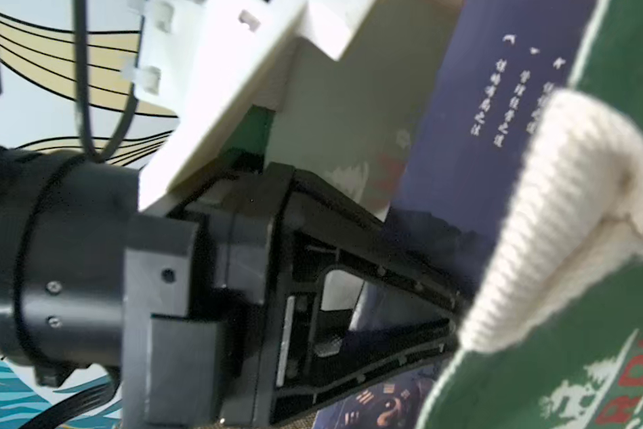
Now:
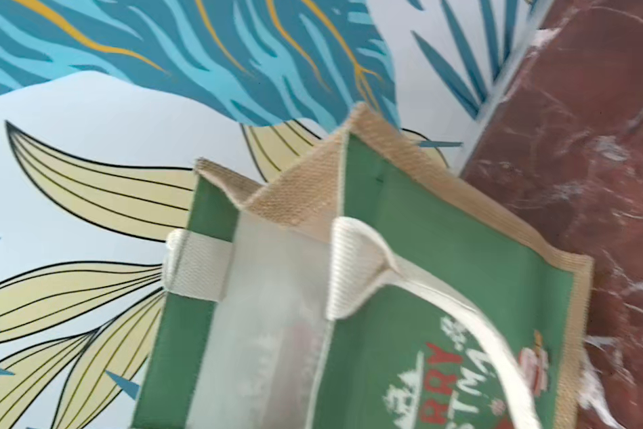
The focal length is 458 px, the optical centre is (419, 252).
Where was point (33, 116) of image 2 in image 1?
out of view
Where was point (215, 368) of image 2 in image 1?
hidden
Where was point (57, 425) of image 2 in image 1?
hidden
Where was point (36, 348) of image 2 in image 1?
hidden
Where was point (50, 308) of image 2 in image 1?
hidden
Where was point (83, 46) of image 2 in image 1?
out of view
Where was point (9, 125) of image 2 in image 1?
out of view
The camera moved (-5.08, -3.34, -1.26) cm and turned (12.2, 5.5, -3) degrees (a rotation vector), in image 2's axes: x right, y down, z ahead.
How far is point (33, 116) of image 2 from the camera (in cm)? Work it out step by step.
Match in image 1: out of view, so can't triangulate
Estimated depth ≈ 32.2 cm
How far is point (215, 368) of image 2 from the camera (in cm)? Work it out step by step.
Match in image 1: hidden, so can't triangulate
Estimated depth ≈ 30.2 cm
